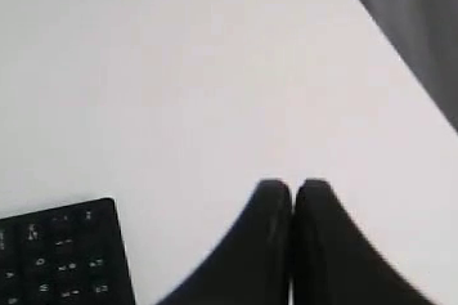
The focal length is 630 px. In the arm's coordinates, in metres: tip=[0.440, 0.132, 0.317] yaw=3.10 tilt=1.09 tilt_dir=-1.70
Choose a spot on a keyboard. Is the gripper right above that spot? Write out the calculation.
Keyboard: at (4, 299)
Going straight down, the gripper lands: below the picture
Offset right in the picture ≈ -0.120 m
Offset up in the picture ≈ 0.114 m
Picture right, in the arm's axes = (cos(yaw), sin(yaw)) = (cos(3.10), sin(3.10)) = (-0.999, 0.042)
Picture up, in the arm's axes = (-sin(yaw), cos(yaw)) = (-0.042, -0.999)
Move = offset right × picture right + offset up × picture up = -0.120 × (-0.999, 0.042) + 0.114 × (-0.042, -0.999) = (0.115, -0.119) m
Goal = tip + move = (0.440, 0.132) + (0.115, -0.119) = (0.555, 0.013) m
Length of the move = √(0.115² + (-0.119)²) = 0.165 m
Lined up (within 0.02 m)? 0.165 ≥ 0.02, so no
